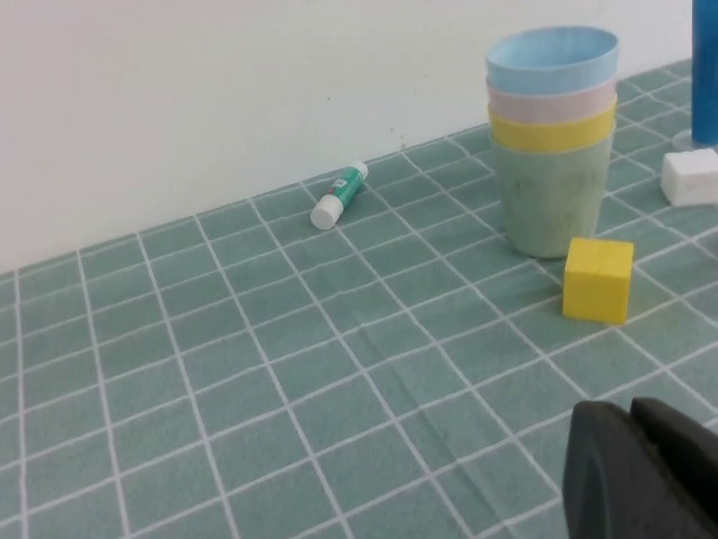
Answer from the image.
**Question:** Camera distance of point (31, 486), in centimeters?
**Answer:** around 36.9 centimeters

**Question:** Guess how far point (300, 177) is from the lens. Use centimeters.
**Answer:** around 62.0 centimeters

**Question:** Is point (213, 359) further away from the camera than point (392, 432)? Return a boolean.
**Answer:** true

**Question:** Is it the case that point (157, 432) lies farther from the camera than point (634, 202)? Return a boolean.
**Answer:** false

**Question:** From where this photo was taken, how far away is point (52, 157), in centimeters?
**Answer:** around 52.5 centimeters

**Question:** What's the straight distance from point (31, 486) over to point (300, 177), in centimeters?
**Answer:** around 34.5 centimeters

